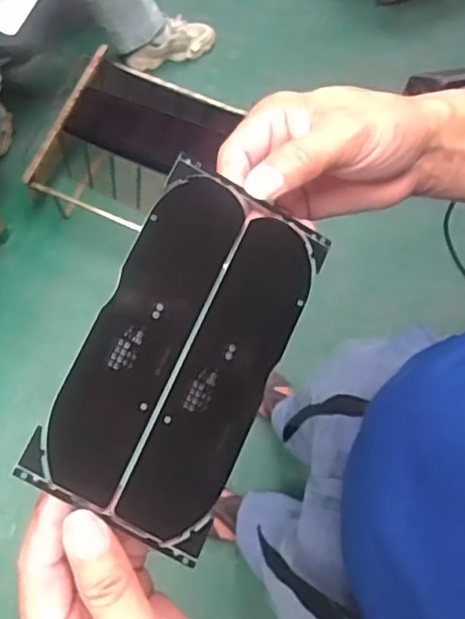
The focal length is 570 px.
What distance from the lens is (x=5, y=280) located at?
1386mm

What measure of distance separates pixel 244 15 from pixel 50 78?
23.93 inches

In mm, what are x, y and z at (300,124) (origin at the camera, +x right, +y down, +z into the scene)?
(32, -99, 307)

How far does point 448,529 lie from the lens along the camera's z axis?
1.021 feet

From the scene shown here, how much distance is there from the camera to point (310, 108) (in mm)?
309

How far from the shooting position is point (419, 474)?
1.157ft

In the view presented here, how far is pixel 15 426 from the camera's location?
1.25 meters

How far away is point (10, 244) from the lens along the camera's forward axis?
140.5 centimetres

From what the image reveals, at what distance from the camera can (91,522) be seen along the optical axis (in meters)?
0.23

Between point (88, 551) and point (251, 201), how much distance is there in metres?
0.17

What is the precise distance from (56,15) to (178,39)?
13.86 inches

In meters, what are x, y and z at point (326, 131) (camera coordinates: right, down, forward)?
(0.042, -0.089, 0.290)

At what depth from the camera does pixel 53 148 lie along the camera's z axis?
1.27 m

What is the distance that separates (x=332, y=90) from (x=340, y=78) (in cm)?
175.6

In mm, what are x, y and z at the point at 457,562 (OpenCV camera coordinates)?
(93, 110, 299)

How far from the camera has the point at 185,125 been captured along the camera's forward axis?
129.3cm
